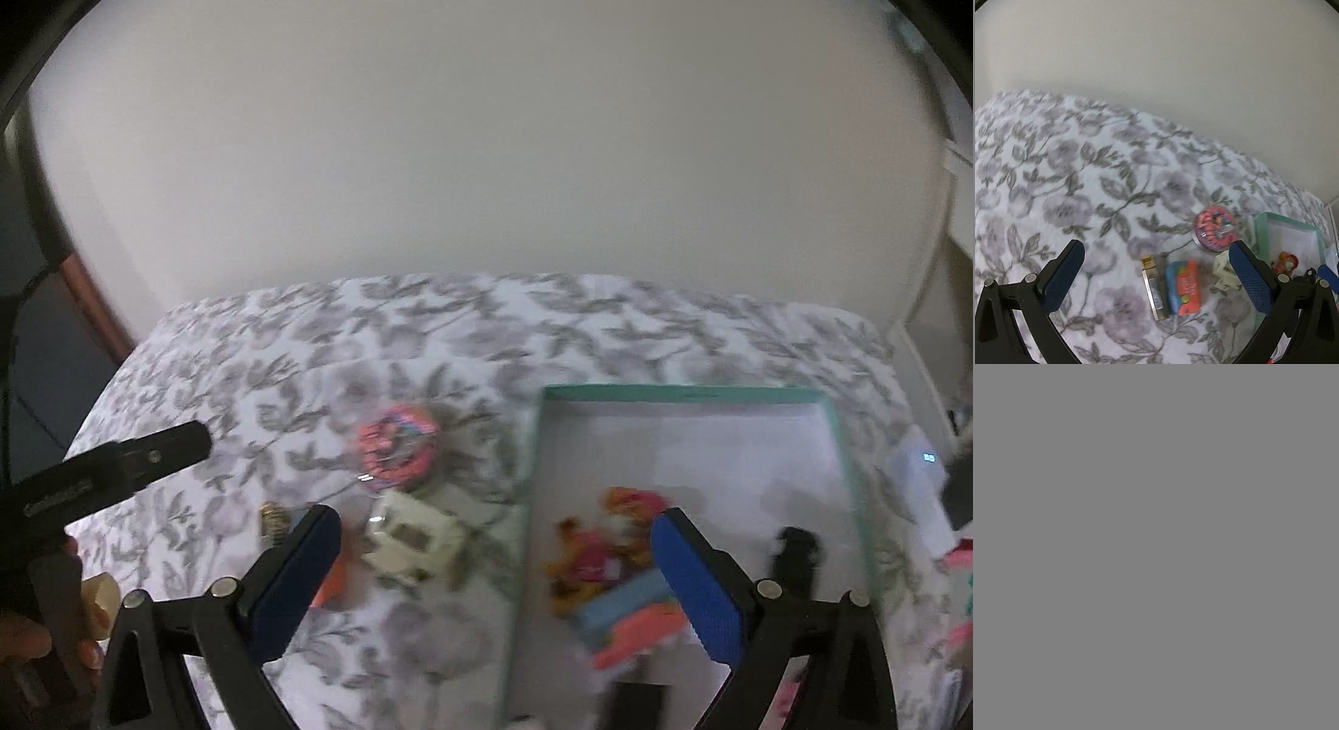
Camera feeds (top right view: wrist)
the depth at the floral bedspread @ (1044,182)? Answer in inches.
approx. 9.1 inches
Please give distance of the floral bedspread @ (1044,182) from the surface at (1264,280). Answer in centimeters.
approx. 29.2 centimeters
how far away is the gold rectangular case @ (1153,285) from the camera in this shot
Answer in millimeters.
approx. 169 millimeters
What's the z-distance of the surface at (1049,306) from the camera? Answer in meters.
approx. 0.051 meters
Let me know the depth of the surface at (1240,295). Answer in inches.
approx. 7.7 inches
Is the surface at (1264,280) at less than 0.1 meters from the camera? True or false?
true
